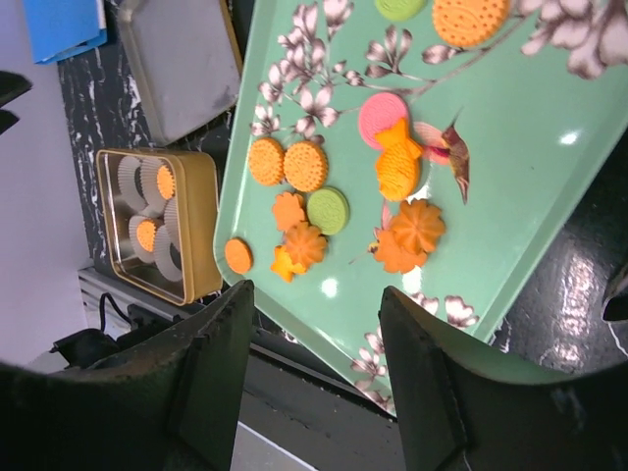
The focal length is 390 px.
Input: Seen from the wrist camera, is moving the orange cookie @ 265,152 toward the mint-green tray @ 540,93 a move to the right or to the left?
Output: Right.
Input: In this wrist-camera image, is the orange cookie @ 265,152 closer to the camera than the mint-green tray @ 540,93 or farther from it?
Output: Farther.
